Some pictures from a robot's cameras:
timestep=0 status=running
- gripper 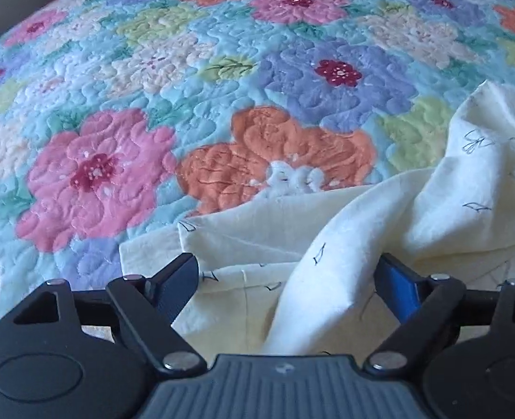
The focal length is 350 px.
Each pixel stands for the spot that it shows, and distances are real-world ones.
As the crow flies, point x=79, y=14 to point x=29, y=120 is 15.5 inches.
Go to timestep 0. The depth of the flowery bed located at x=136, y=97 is 14.0 inches.
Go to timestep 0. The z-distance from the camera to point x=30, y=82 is 16.5 inches.
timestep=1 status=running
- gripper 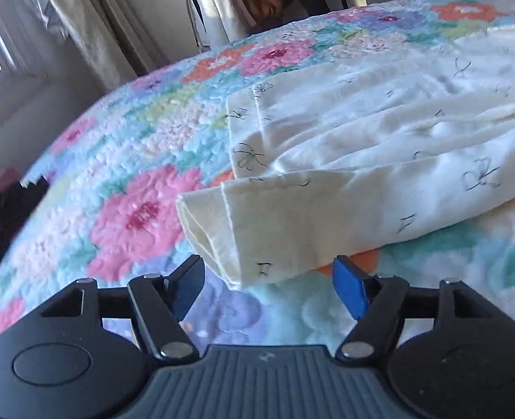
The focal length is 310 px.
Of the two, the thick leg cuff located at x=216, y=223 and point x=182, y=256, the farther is point x=182, y=256.
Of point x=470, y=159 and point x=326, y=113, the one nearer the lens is point x=470, y=159.
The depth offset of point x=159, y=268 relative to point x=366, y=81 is -3.1 inches.
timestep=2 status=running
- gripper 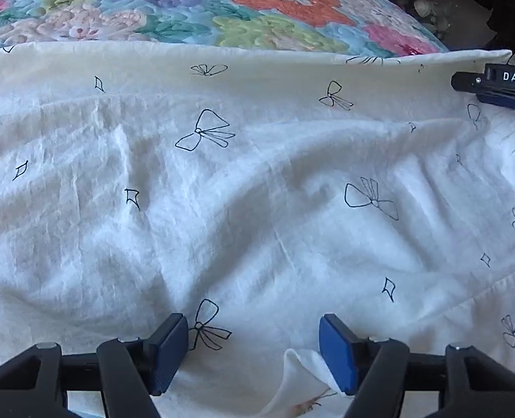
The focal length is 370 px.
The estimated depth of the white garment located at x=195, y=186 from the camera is 8.0 inches.
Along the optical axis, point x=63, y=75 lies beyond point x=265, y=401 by 3.6 inches.
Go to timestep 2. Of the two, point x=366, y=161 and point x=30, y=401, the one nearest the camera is point x=30, y=401.
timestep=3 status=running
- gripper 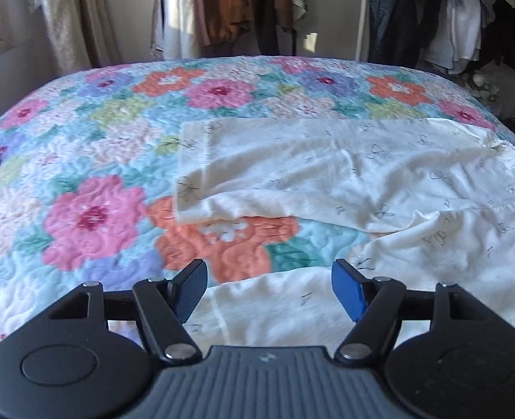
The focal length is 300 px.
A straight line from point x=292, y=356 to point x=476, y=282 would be 12.3 inches long.
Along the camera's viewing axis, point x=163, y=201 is 14.7 inches out.
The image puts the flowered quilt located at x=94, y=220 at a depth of 13.8 inches.
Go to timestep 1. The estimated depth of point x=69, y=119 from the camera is 46.1 inches.
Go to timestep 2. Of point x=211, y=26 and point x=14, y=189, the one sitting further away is point x=211, y=26.
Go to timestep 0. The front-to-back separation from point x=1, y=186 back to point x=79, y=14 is 11.7 inches.
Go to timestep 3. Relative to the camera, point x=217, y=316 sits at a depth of 9.5 inches.
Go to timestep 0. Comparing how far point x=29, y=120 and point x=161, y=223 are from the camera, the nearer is point x=161, y=223.
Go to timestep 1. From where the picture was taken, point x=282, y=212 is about 7.1 inches away.
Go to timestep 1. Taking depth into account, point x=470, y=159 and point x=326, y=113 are 7.0 inches apart.
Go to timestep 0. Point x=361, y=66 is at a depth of 13.7 inches.
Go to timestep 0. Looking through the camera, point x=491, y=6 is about 18.6 inches away.
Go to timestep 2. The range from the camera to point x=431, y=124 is 11.4 inches.
